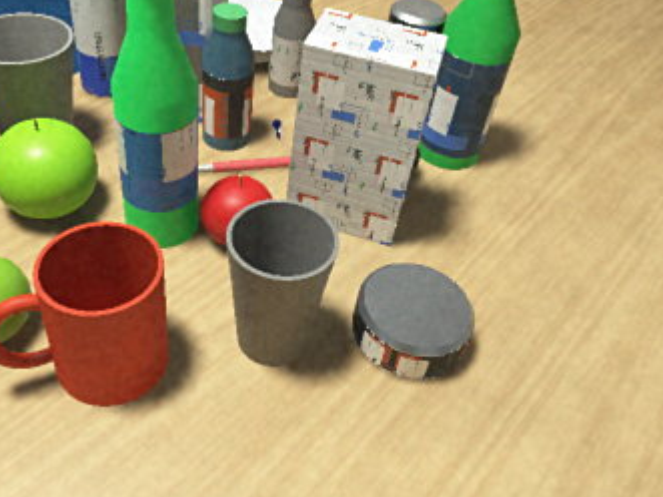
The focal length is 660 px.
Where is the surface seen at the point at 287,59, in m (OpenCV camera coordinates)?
(-0.047, -0.196, 0.672)

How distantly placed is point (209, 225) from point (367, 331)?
5.90 inches

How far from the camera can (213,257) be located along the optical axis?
0.531 metres

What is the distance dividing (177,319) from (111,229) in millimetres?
98

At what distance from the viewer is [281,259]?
0.466 meters

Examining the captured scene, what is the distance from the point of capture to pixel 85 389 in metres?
0.417

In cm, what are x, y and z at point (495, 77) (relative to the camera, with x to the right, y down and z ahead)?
(14.4, -15.2, 58.3)

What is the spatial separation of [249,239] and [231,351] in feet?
0.282

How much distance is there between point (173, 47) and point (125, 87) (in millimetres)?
42

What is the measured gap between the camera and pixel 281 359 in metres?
0.463

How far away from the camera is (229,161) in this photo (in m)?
0.603

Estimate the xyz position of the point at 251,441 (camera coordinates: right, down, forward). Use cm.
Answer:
(-5.2, 12.2, 42.8)

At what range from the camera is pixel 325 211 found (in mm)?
558

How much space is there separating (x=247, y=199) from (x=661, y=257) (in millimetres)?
373

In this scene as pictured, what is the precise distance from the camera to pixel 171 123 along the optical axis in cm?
44.7

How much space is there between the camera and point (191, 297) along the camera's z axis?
19.70 inches

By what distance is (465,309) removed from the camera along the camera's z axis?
1.584 ft
